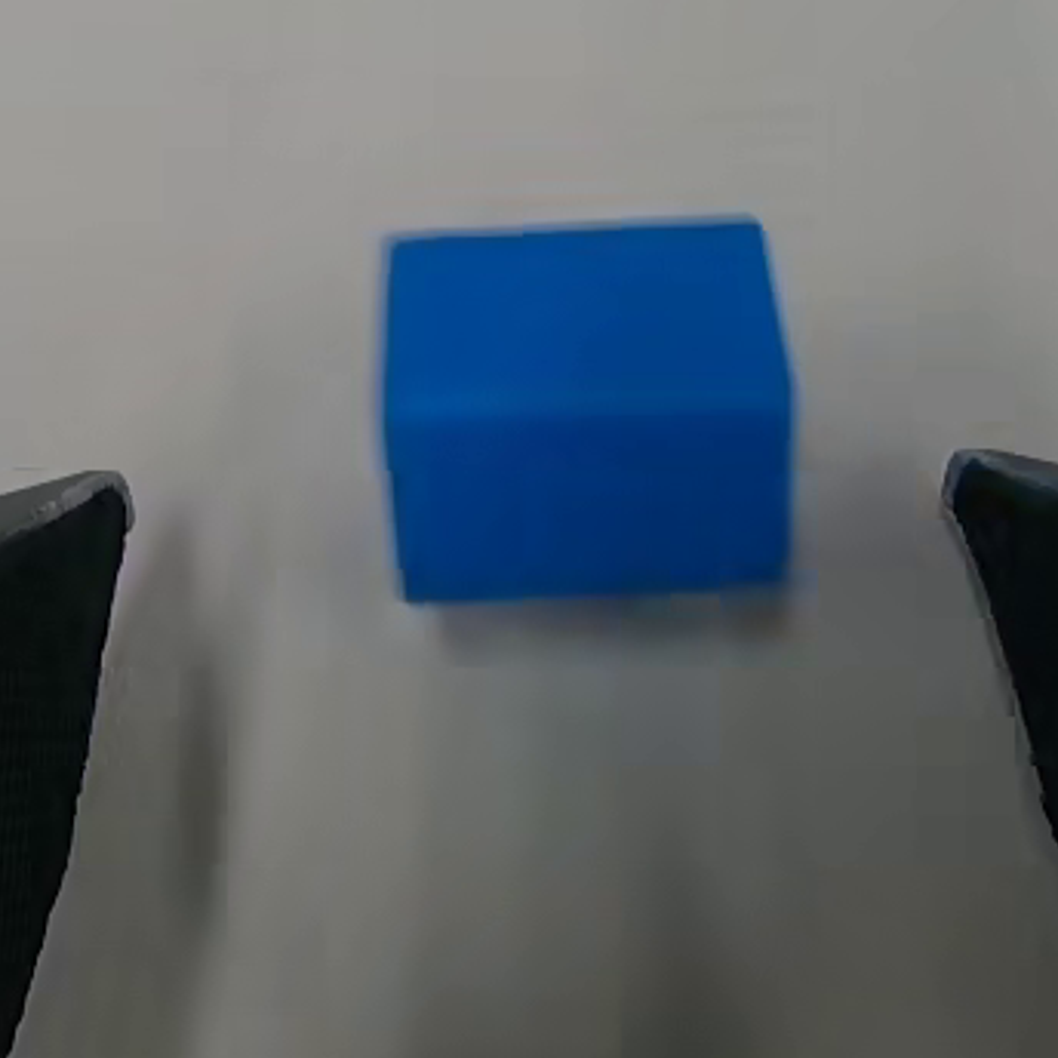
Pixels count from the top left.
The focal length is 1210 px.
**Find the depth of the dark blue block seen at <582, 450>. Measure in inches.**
3.5 in

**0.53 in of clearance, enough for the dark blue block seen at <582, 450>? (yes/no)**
no

